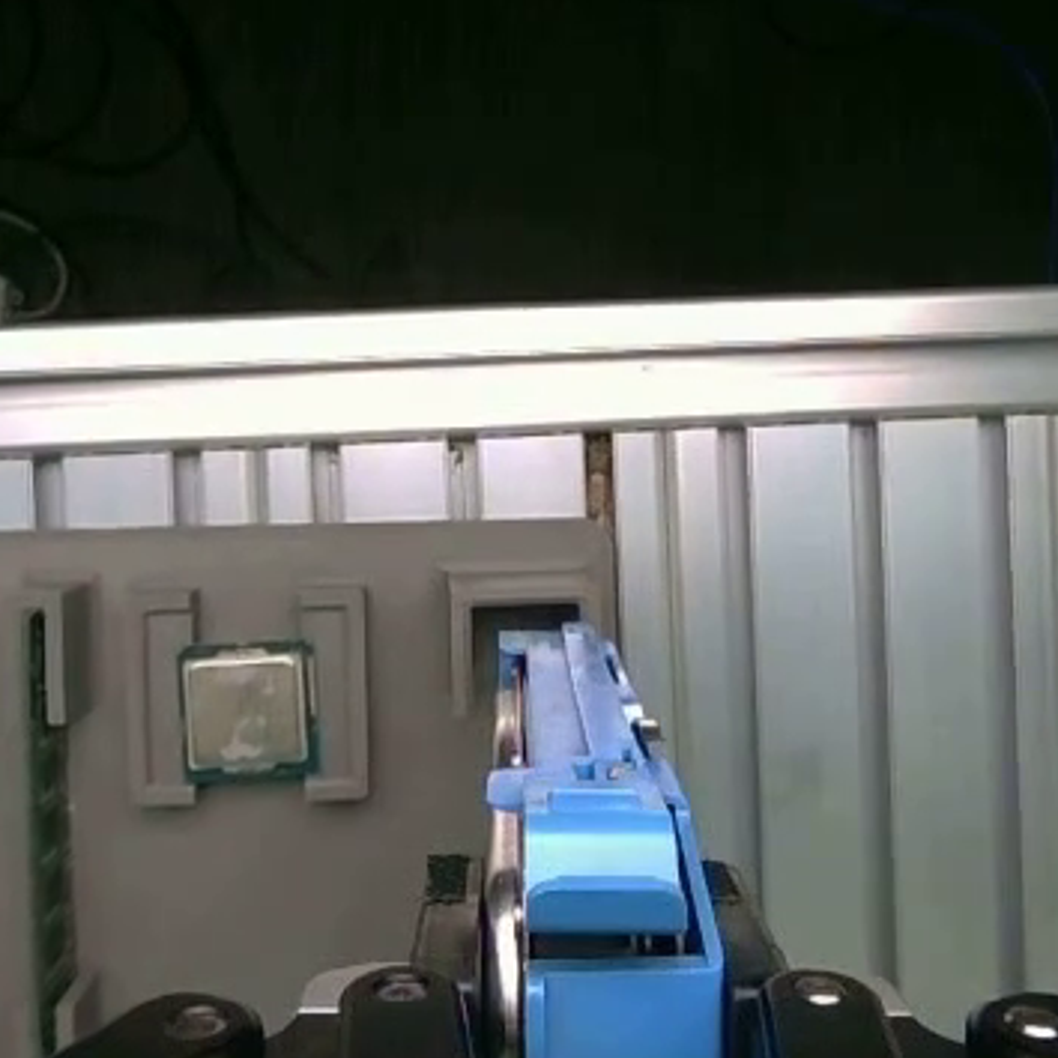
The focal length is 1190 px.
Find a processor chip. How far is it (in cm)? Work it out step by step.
Position in the image: (246, 712)
Edge pixels: (243, 644), (251, 778)
Size in the image = √((251 - 243)² + (778 - 644)²) = 134 px
Physical size ≈ 3.7 cm
Distance = focal length · physical size / size in the image = 1190 · 3.7 / 134 = 32.9 cm
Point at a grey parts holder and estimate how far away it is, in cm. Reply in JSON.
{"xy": [378, 578], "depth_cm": 33.3}
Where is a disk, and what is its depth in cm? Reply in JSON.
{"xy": [599, 859], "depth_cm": 12.8}
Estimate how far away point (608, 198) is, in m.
1.178
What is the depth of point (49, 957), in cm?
31.8
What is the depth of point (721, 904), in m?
0.136
